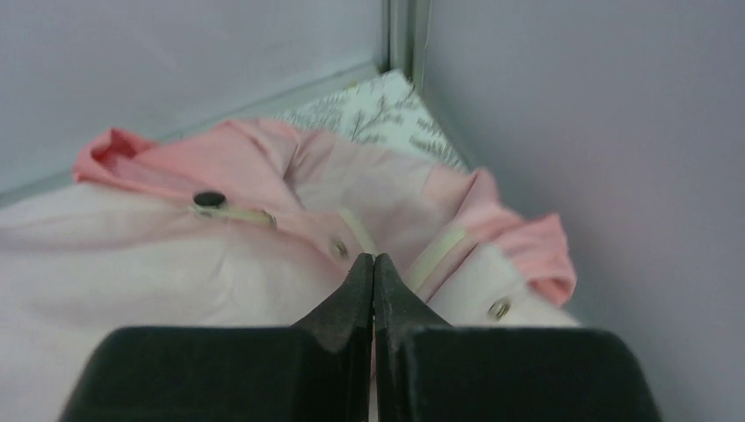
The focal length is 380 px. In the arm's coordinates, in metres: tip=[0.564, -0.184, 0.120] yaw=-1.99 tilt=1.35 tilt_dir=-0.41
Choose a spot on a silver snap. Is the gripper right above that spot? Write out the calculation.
Silver snap: at (500, 308)
Going straight down, the gripper lands at: (378, 302)
Offset right in the picture: about 0.054 m
Offset up in the picture: about -0.012 m
Picture right, in the arm's axes = (cos(yaw), sin(yaw)) = (cos(-1.99), sin(-1.99)) = (-0.407, -0.913)
Picture up, in the arm's axes = (-sin(yaw), cos(yaw)) = (0.913, -0.407)
Move = offset right * picture right + offset up * picture up = 0.054 * (-0.407, -0.913) + (-0.012) * (0.913, -0.407) = (-0.033, -0.044) m
New position = tip + move = (0.564, -0.184) + (-0.033, -0.044) = (0.531, -0.228) m
Distance to move = sqrt((-0.033)^2 + (-0.044)^2) = 0.055 m
Lined up (within 0.02 m)? 0.055 >= 0.02, so no
